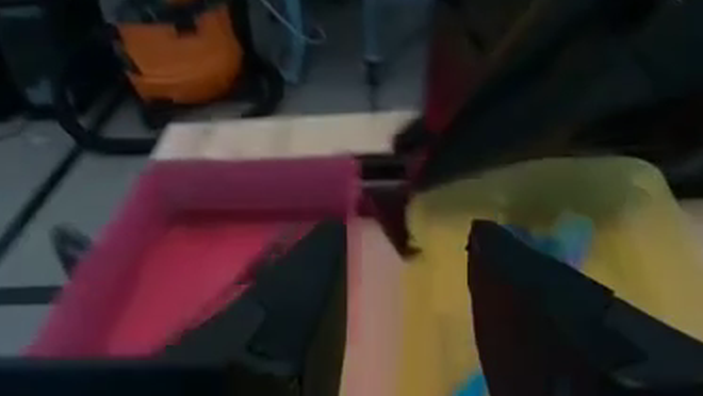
Camera-to-surface at <72, 181> range?
Approximately 7 ft
At what distance from the camera does the surface at <14, 112> appear?
Approximately 9 ft
what depth is the surface at <330, 34> at
Approximately 10 ft
farther from camera: the surface at <528, 149> or the surface at <213, 219>?
The surface at <213, 219>
What is the distance between the camera and the surface at <31, 153>?
Approximately 8 ft
